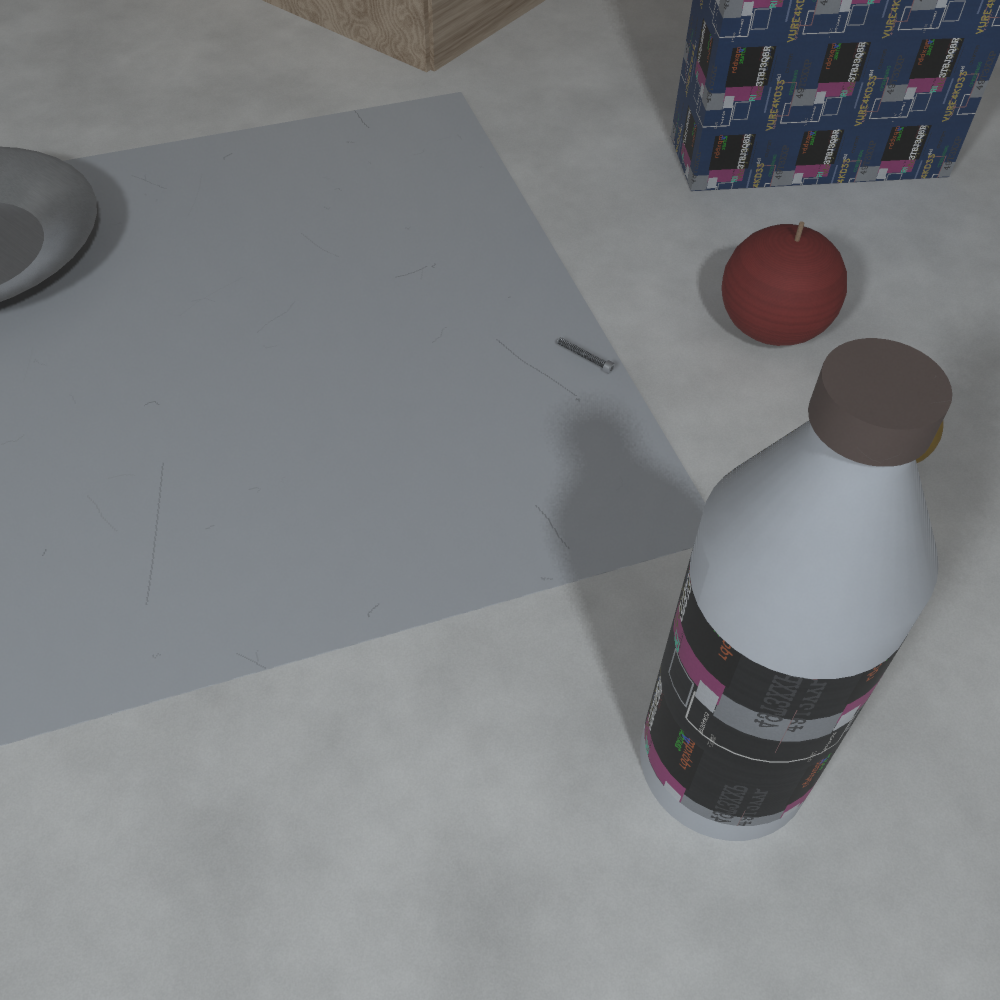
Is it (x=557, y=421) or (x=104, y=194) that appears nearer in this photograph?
(x=557, y=421)

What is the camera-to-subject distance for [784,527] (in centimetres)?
26.8

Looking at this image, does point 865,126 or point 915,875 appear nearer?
point 915,875

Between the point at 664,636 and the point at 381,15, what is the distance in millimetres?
491

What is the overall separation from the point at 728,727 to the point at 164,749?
0.218 metres

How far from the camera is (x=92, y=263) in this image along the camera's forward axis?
1.914ft

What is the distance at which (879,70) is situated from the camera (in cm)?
58.4

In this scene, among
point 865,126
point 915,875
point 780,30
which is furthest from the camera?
point 865,126

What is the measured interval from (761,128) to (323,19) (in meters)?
0.335

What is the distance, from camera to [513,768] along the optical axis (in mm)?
403

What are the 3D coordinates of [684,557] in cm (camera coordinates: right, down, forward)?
(8.2, 2.6, 46.6)

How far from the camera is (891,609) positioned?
0.272 meters

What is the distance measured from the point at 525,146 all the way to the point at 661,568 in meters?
0.327

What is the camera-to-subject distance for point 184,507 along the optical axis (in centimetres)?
47.8

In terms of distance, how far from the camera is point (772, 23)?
1.821ft

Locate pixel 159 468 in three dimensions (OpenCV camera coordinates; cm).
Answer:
(-16.0, -1.5, 49.2)

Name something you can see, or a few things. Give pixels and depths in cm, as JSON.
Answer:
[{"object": "bolt", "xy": [587, 355], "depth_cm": 53.8}]

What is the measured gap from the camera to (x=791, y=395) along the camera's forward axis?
52.9cm
